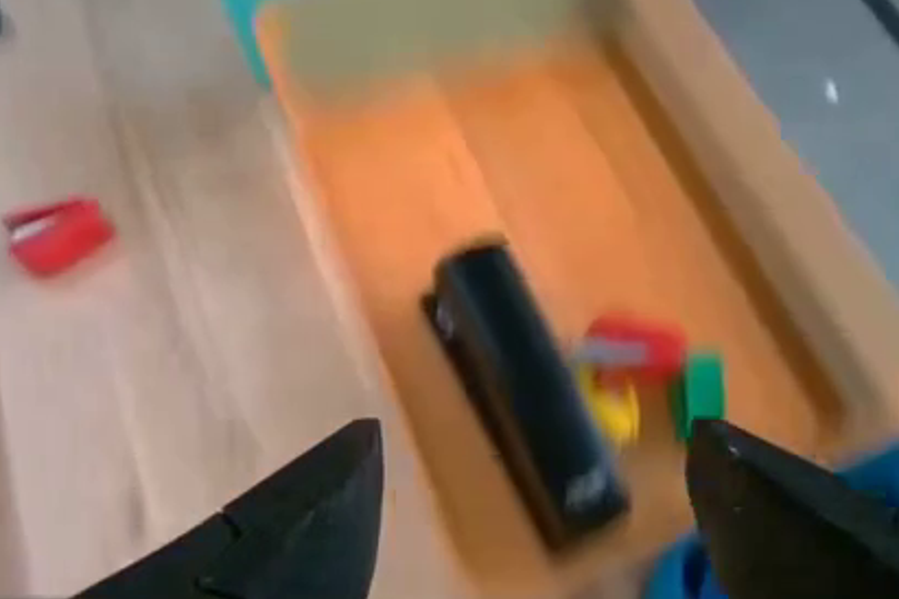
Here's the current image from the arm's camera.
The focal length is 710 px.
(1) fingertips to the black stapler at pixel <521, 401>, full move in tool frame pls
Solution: right: 0.2 in / down: 2.3 in / forward: 5.2 in
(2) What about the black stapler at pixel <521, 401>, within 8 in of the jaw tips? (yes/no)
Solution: yes
